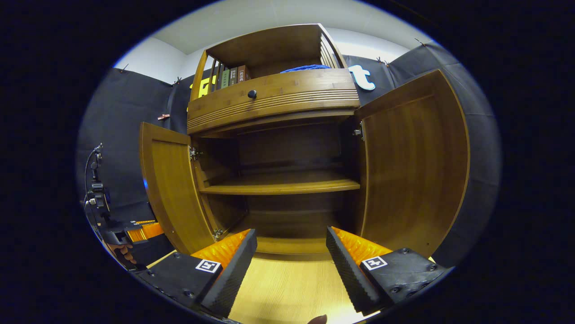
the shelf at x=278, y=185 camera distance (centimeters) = 45.3
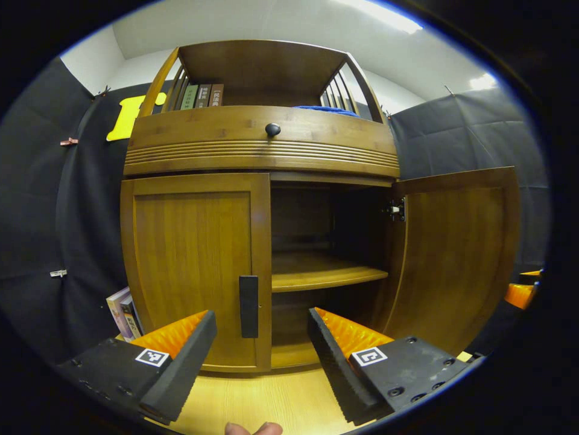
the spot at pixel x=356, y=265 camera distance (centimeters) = 44.6
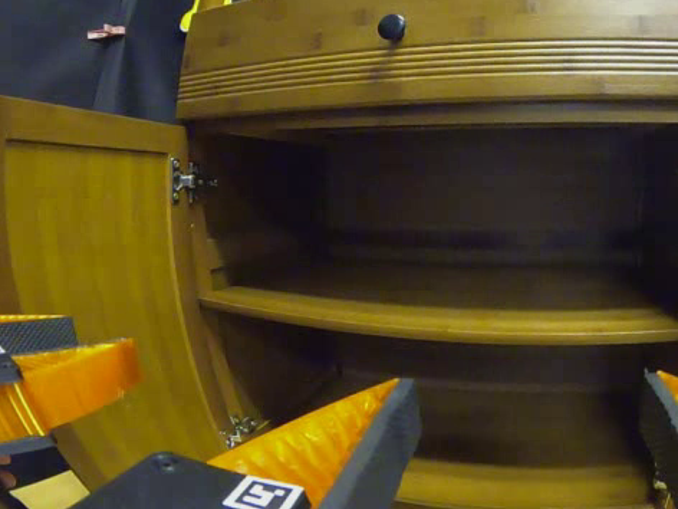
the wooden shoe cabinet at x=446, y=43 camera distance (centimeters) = 35.6
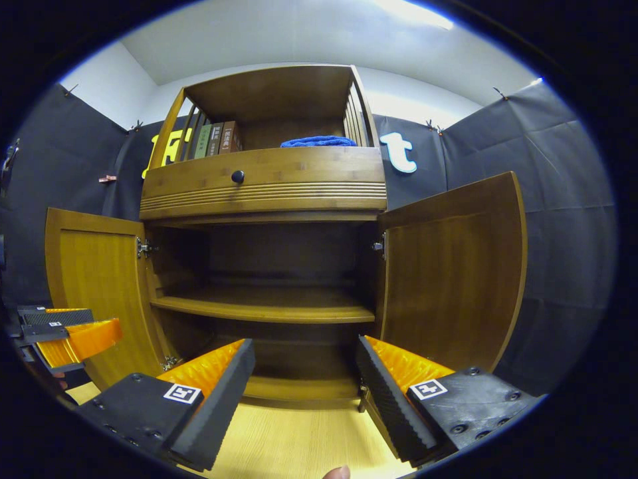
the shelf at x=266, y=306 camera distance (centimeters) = 45.6
